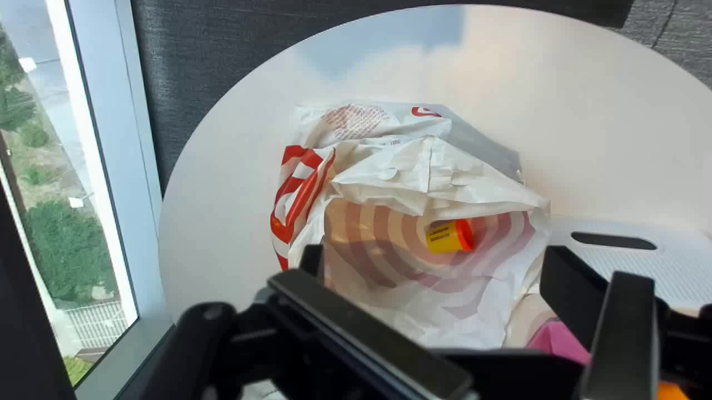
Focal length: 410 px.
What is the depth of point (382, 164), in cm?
48.6
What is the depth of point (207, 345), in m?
0.091
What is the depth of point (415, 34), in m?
0.510
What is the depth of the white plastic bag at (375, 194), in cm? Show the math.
True size ~ 34.8 cm
Endpoints: (288, 146), (525, 277)
Size in pixels = sqrt((525 - 288)**2 + (277 - 146)**2) = 271 px
Depth = focal length * true size / size in pixels = 410 * 34.8 / 271 = 52.6 cm
